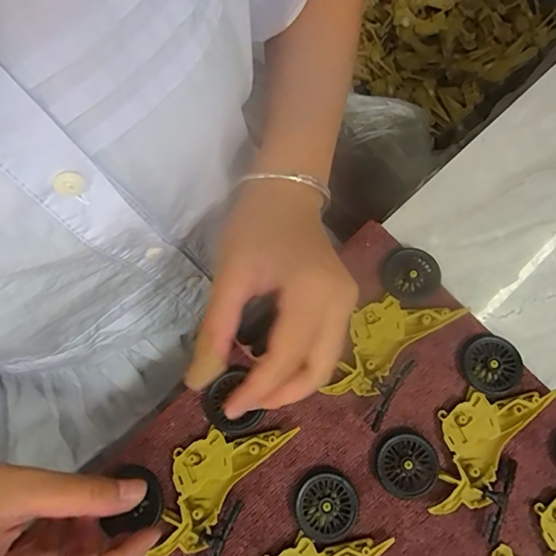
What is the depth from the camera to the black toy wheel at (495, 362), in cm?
29.8
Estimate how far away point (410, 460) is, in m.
0.276
